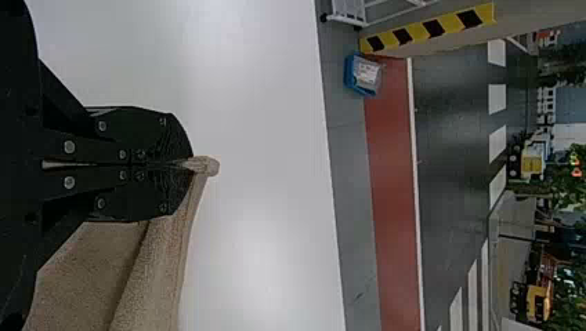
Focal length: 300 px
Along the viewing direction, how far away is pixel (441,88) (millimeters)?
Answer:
About 3476 millimeters from the camera.
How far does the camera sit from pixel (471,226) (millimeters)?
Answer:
The depth is 4732 millimeters.
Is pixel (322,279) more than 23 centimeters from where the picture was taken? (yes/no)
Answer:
yes
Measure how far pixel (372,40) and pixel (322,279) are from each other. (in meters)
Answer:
About 1.899 meters apart.
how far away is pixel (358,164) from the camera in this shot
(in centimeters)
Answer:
Estimated at 213.5 centimeters.
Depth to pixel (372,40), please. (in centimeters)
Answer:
202.4 centimeters or so.
